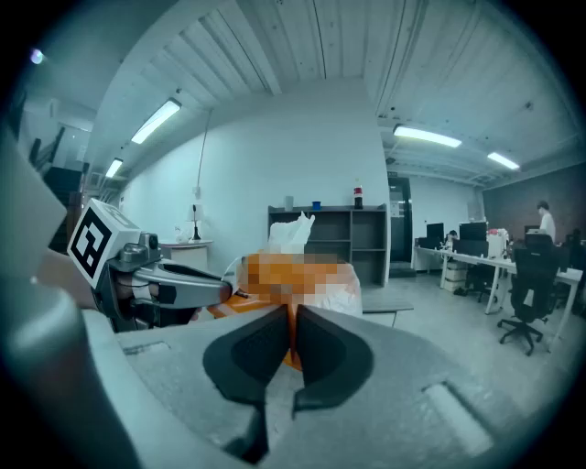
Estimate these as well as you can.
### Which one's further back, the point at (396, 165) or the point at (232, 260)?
the point at (396, 165)

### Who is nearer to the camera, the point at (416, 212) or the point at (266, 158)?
the point at (266, 158)

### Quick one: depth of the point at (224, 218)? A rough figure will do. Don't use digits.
one hundred thirty-one centimetres

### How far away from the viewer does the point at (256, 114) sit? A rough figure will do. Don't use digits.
one hundred twenty-two centimetres

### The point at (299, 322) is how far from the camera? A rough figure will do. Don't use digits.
ten centimetres

